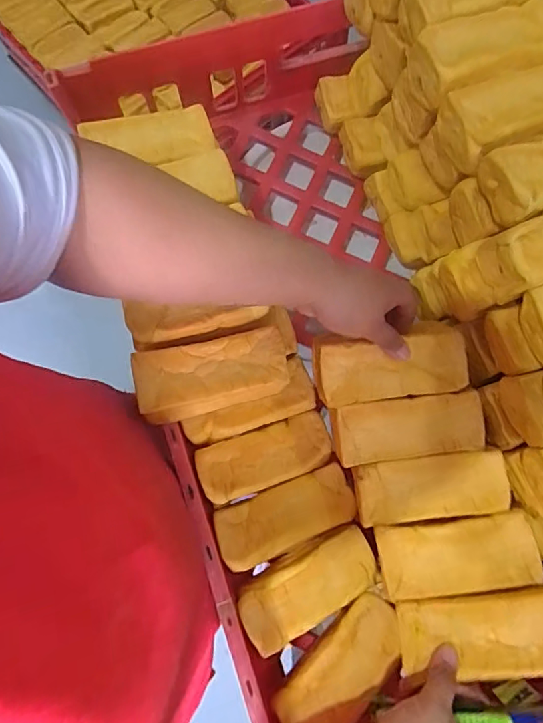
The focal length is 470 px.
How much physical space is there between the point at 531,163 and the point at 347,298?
181mm

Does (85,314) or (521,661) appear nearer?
(521,661)

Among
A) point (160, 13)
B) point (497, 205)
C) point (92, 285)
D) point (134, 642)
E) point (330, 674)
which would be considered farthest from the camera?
point (160, 13)

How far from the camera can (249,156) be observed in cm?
61.7

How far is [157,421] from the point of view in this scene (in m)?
0.472

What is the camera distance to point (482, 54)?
36.8 centimetres

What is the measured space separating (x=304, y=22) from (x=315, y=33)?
2.6cm

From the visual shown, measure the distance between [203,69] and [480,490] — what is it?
54.6 cm

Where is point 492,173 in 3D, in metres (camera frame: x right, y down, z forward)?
(0.182, -0.156, 0.367)

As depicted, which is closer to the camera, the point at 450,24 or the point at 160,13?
the point at 450,24

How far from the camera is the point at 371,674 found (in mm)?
446

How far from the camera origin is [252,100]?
602mm

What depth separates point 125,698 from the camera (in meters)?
0.230

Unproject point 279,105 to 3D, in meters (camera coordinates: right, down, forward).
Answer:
(0.010, -0.355, 0.618)

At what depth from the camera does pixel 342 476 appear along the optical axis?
1.607ft

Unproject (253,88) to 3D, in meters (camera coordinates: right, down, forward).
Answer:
(-0.023, -0.358, 0.584)

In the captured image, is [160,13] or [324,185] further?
[160,13]

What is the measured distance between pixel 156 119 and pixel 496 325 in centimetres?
40.2

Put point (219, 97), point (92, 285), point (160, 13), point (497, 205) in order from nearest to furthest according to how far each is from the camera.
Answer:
1. point (92, 285)
2. point (497, 205)
3. point (219, 97)
4. point (160, 13)

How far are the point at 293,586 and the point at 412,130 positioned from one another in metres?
0.459

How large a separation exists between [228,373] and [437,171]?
0.293 m

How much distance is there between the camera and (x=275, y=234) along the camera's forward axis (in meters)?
0.361

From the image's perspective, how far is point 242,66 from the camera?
54.3 centimetres
